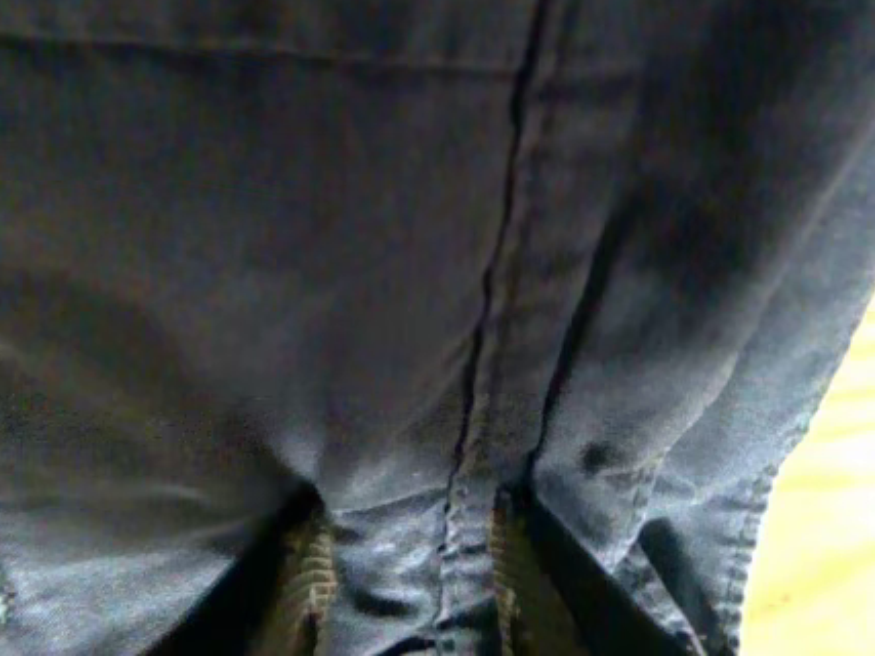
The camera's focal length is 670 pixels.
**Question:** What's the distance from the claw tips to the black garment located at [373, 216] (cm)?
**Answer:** The black garment located at [373, 216] is 4.7 centimeters away.

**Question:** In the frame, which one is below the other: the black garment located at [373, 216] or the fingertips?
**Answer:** In the frame, the fingertips are below the black garment located at [373, 216].

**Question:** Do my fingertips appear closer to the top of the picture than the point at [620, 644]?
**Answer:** Yes.

